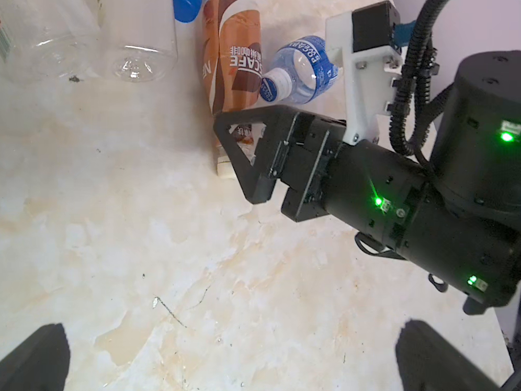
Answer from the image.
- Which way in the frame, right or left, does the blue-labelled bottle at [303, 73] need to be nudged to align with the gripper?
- Left
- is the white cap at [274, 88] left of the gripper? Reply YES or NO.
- NO
